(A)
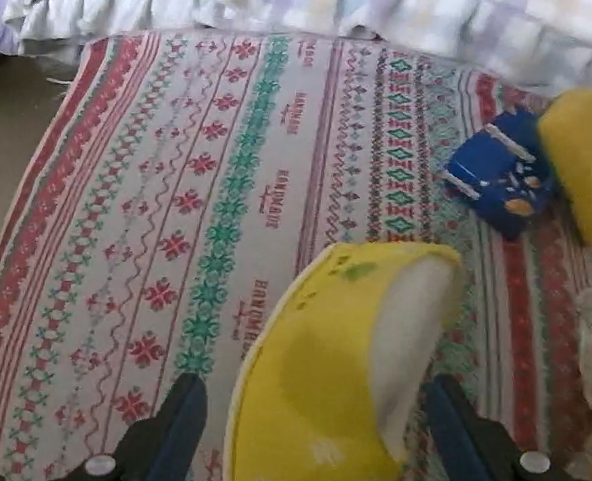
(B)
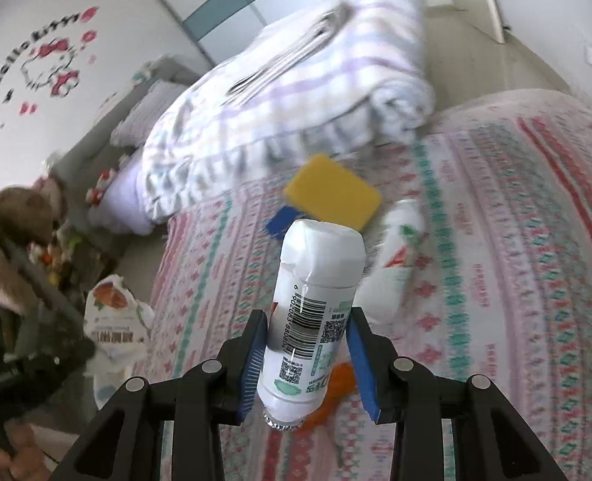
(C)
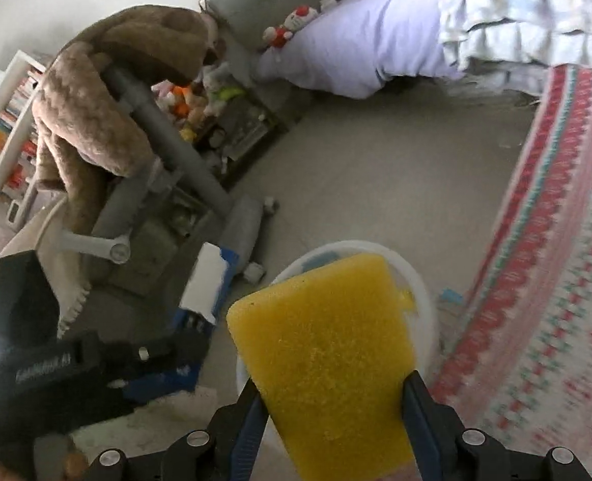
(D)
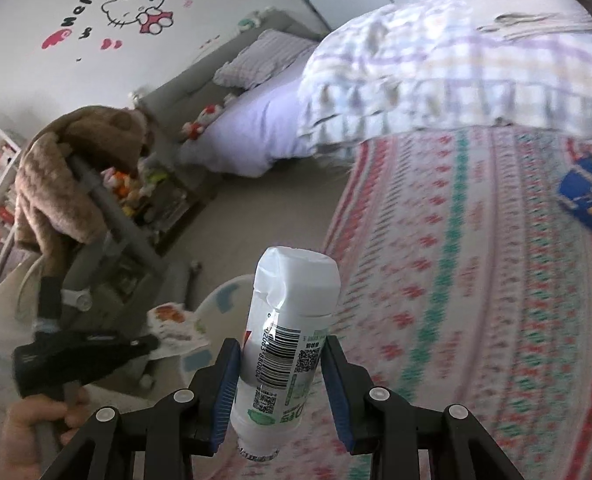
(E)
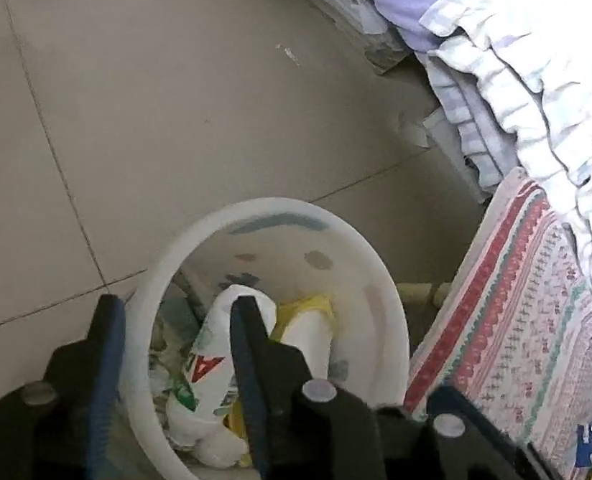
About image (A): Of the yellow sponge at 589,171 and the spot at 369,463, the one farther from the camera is the yellow sponge at 589,171.
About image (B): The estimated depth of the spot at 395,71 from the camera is 7.8 in.
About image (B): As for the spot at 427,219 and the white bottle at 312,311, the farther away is the spot at 427,219.
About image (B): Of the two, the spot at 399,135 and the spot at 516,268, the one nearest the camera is the spot at 516,268.
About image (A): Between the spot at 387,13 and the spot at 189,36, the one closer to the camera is the spot at 387,13.
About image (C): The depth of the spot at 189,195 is 61.9 in.
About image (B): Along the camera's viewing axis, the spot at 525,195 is 7.3 in out.
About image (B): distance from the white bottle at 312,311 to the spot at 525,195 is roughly 9.7 in
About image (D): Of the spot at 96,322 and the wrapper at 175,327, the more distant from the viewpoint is the spot at 96,322.
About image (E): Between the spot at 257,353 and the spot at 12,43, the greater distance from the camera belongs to the spot at 12,43.
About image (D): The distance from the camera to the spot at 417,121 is 12.6 in.
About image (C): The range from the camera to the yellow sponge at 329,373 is 3.6 in.
